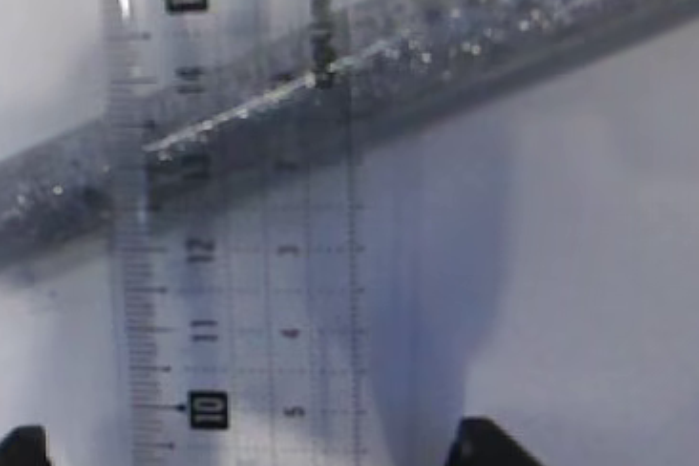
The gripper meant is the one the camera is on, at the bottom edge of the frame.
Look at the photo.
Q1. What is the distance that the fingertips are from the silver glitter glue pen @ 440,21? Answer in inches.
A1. Approx. 2.3 inches

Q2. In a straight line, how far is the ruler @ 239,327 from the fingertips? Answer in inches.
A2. Approx. 0.7 inches

